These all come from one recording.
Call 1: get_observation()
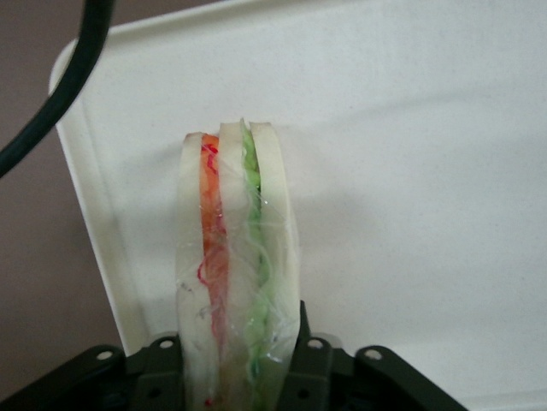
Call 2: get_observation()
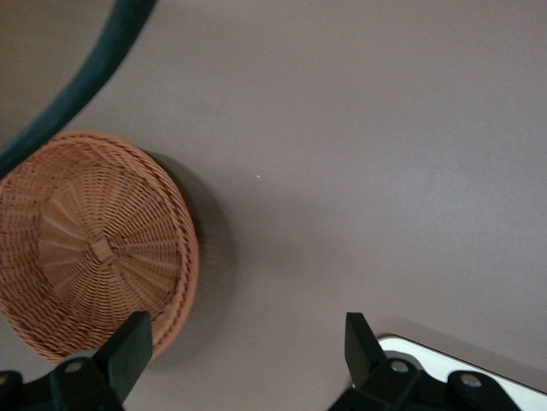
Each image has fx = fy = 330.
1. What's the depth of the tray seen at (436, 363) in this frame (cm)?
37 centimetres
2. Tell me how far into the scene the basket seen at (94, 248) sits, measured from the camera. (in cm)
43 centimetres
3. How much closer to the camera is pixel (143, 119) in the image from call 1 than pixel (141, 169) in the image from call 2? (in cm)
20 centimetres
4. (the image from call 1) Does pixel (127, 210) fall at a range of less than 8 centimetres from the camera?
no
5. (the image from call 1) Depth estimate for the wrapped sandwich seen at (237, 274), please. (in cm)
11 centimetres
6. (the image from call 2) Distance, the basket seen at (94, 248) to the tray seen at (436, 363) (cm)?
44 centimetres
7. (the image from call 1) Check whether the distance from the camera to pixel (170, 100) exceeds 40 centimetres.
no
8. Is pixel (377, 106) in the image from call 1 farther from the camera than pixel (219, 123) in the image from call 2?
no
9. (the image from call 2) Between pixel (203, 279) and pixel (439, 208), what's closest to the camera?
pixel (439, 208)
